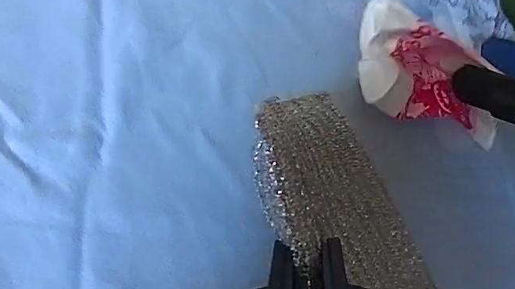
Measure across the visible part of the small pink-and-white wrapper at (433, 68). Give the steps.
True size: about 4.1 cm
Edges: (398, 119), (454, 39)
Size in the image = sqrt((454 - 398)^2 + (119 - 39)^2) = 98 px
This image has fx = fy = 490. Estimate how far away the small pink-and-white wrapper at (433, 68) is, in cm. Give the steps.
Depth = focal length * true size / size in the image = 490 * 4.1 / 98 = 20.5 cm
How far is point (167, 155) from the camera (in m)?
0.165
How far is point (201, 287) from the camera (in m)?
0.149
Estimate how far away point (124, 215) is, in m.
0.149
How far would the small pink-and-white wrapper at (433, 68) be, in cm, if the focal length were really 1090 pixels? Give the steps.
Depth = focal length * true size / size in the image = 1090 * 4.1 / 98 = 45.6 cm
